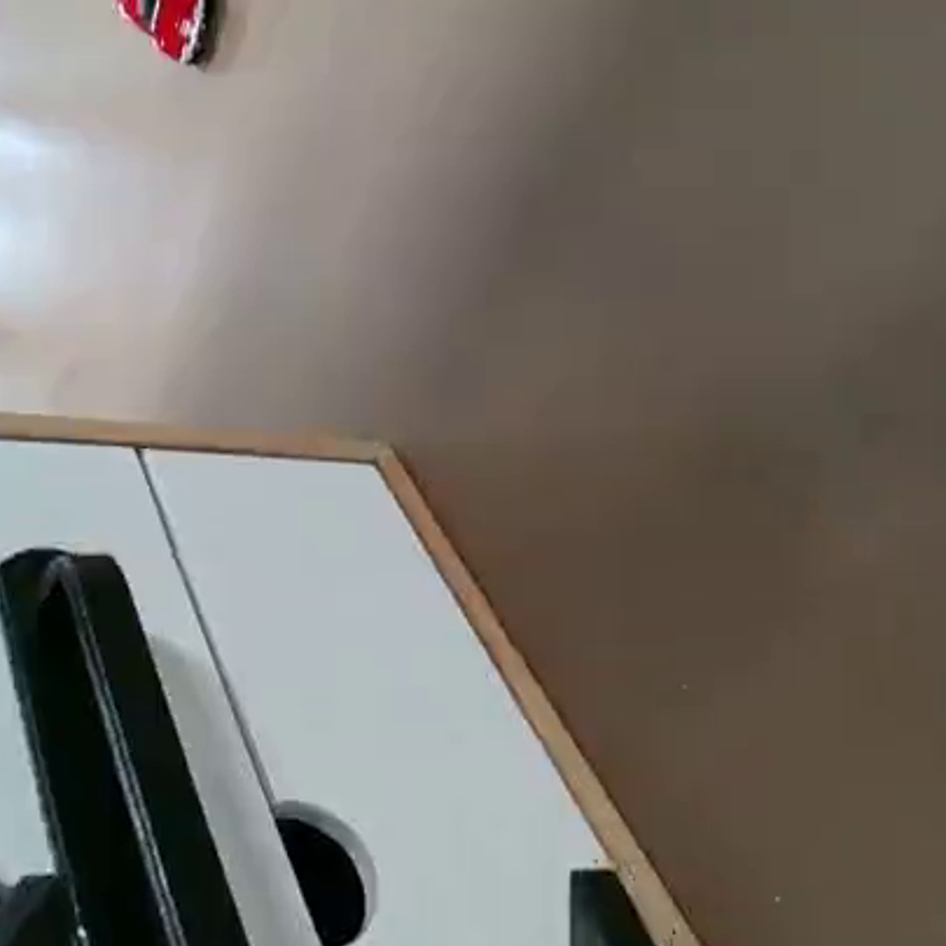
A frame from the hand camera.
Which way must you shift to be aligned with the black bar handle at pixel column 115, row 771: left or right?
Left, that's it.
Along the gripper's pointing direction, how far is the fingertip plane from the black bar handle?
About 0.042m.
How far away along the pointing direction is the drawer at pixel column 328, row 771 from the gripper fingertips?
Approx. 0.092m.
